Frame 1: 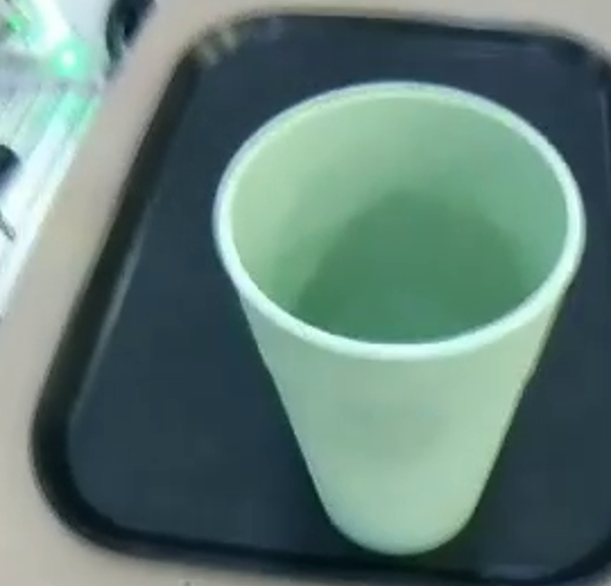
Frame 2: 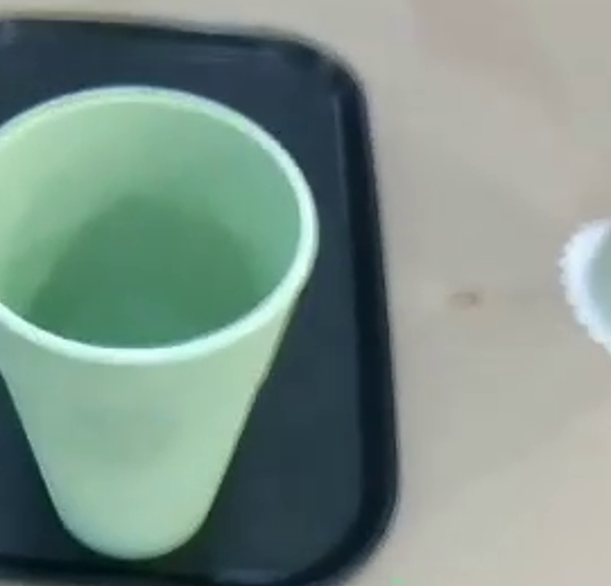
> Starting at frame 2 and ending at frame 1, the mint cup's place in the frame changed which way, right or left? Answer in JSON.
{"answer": "right"}
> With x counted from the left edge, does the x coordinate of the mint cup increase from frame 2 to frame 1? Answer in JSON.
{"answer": "yes"}
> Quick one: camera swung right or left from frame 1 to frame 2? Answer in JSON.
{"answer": "right"}
